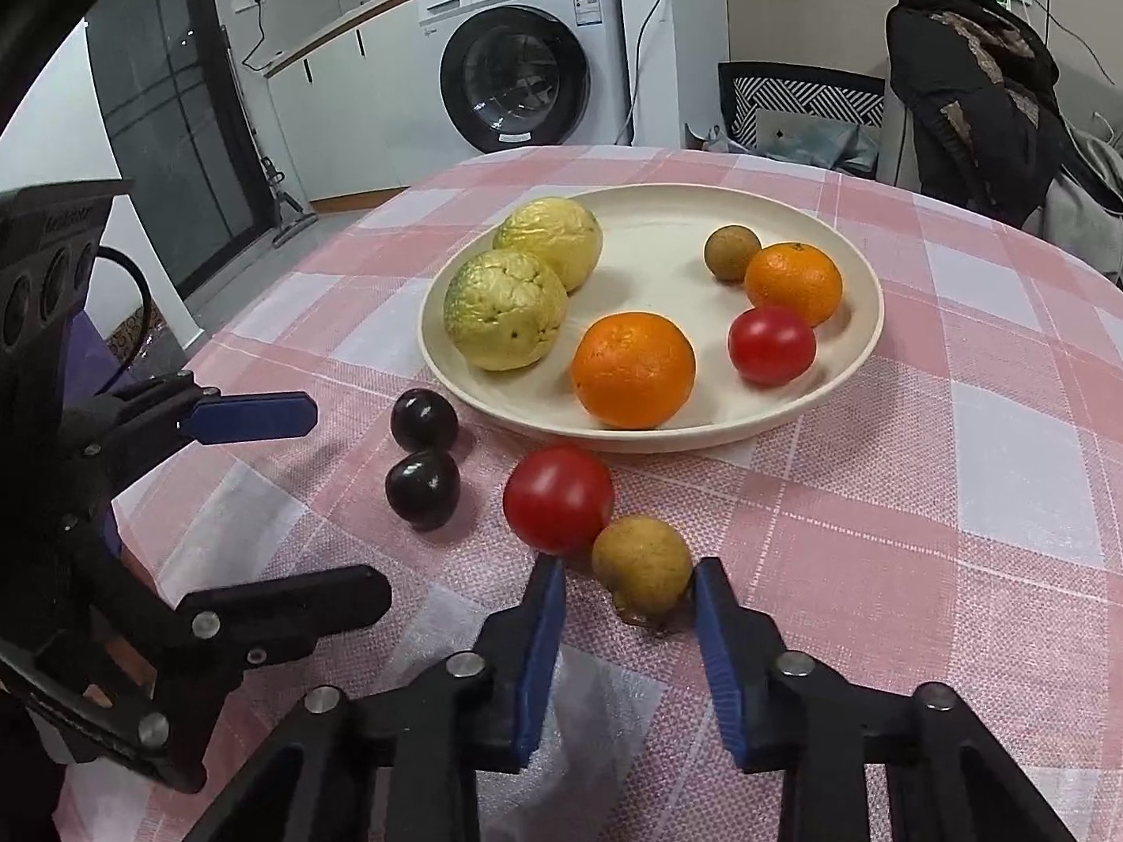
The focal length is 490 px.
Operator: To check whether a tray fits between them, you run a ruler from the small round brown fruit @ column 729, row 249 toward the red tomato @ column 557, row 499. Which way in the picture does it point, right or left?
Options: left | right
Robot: left
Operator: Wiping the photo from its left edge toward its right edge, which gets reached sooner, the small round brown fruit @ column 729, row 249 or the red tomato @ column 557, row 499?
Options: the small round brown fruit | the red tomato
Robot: the red tomato
